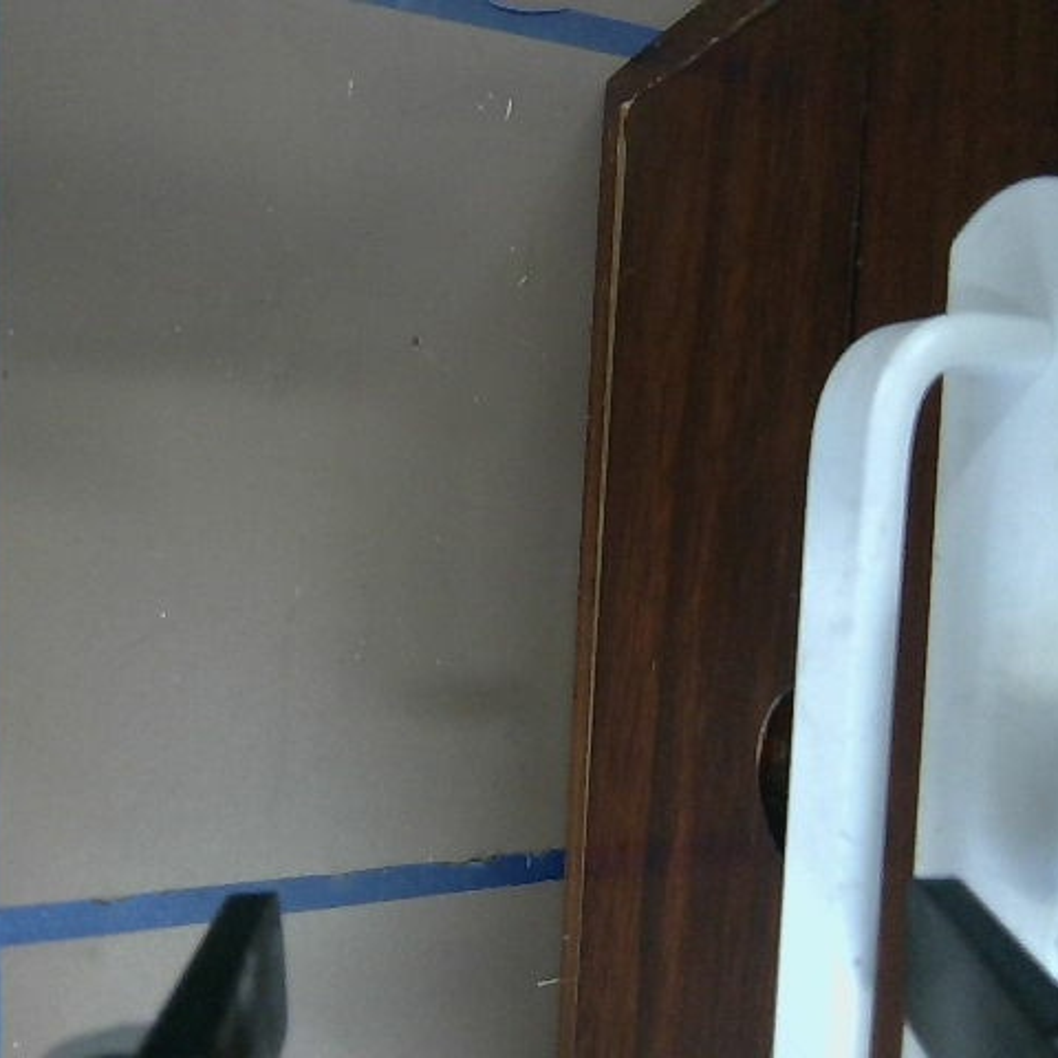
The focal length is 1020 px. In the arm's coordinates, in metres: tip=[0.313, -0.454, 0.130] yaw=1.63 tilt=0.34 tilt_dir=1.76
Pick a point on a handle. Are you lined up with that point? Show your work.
Handle: at (1019, 351)
Going straight down, the gripper lands at: (396, 719)
Gap right in the image ≈ 0.051 m
Gap up in the image ≈ 0.084 m
Image right, in the arm's axes = (cos(yaw), sin(yaw)) = (cos(1.63), sin(1.63)) = (-0.059, 0.998)
Image up, in the arm's axes = (-sin(yaw), cos(yaw)) = (-0.998, -0.059)
Move = gap right * image right + gap up * image up = 0.051 * (-0.059, 0.998) + 0.084 * (-0.998, -0.059) = (-0.087, 0.046) m
Goal = tip + move = (0.313, -0.454) + (-0.087, 0.046) = (0.226, -0.408) m
Length of the move = sqrt((-0.087)^2 + 0.046^2) = 0.098 m
Lined up (within 0.02 m)? 0.098 >= 0.02, so no
